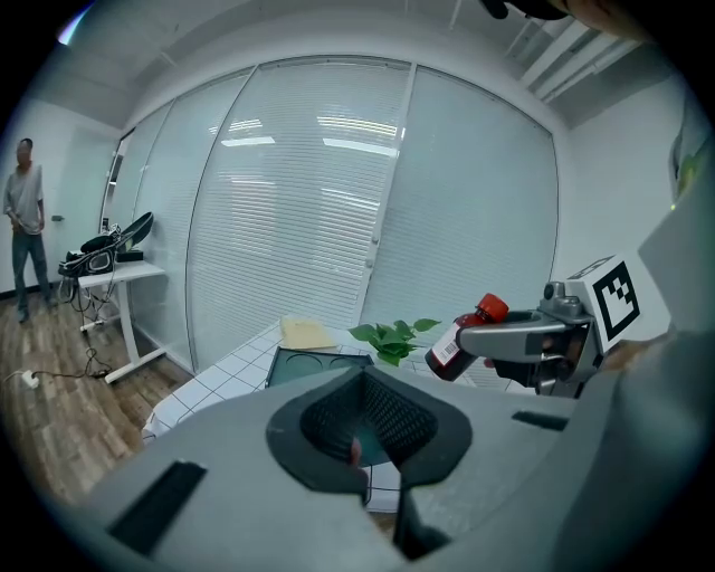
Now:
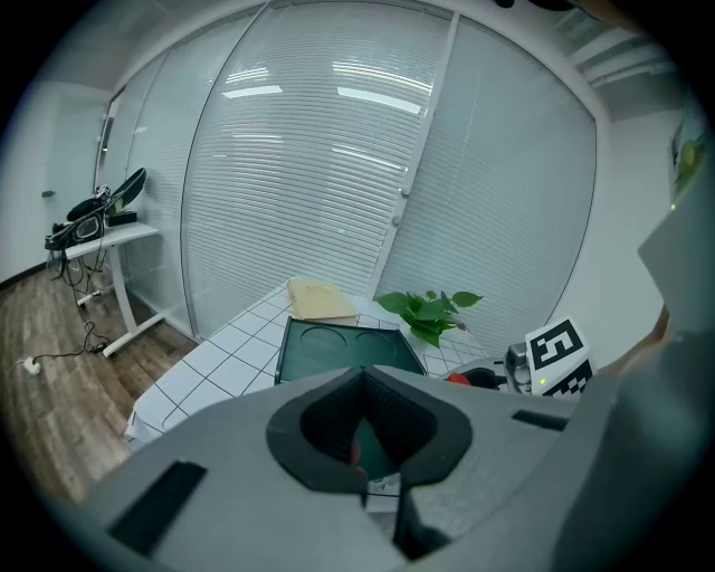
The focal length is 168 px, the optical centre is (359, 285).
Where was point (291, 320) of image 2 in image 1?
[279, 349]
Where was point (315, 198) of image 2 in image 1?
[302, 238]
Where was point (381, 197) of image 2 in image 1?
[358, 234]
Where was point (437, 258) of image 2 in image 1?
[412, 287]
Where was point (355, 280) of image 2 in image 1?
[341, 312]
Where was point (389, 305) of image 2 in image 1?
[359, 335]
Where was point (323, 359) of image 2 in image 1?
[302, 377]
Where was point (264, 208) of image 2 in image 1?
[259, 248]
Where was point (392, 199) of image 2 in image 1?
[368, 235]
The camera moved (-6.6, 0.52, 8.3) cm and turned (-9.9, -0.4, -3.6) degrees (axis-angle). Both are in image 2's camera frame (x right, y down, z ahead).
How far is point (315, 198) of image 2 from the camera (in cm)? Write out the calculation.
In image 1: (302, 238)
Lens distortion: too large to triangulate
Depth ≈ 60.0 cm
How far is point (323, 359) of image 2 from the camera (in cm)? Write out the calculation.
In image 1: (302, 377)
Lens distortion: too large to triangulate
Depth ≈ 25.5 cm
